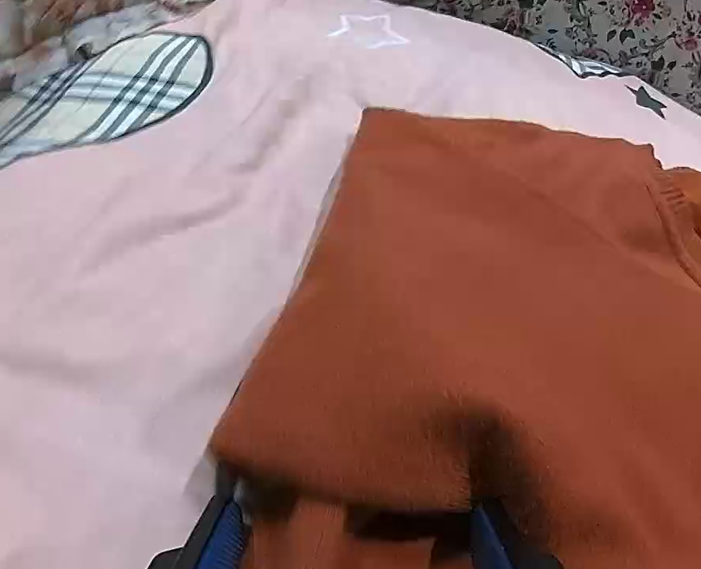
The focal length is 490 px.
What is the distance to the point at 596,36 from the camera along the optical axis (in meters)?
0.383

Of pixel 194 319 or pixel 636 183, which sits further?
pixel 636 183

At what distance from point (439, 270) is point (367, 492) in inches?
3.05

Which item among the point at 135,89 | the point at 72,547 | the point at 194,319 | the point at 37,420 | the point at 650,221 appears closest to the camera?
the point at 72,547

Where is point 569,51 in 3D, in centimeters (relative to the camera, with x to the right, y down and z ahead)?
(20.4, -23.4, 40.3)

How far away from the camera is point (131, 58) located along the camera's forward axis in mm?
289

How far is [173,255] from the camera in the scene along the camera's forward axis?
7.05 inches

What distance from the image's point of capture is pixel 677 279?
0.226 meters

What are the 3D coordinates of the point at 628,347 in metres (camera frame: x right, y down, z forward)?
(0.098, 0.019, 0.152)

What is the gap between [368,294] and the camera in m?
0.143

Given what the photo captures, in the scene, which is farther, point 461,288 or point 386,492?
point 461,288

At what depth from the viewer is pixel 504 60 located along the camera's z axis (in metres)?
0.347

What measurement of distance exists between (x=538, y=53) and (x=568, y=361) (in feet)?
1.104

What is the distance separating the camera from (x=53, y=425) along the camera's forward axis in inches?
4.80

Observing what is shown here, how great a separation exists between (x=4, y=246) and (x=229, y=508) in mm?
154

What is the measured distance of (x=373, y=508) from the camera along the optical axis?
0.362 ft

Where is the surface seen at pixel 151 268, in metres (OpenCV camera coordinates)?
(-0.074, -0.008, 0.173)

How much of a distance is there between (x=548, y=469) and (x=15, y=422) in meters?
0.151

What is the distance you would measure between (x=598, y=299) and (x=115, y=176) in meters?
0.215

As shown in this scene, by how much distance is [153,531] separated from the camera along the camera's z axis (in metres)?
0.108

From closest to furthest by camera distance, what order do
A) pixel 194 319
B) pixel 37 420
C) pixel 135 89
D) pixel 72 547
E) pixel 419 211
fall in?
pixel 72 547, pixel 37 420, pixel 194 319, pixel 419 211, pixel 135 89

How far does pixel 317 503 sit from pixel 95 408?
2.89 inches

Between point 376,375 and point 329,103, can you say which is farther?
point 329,103
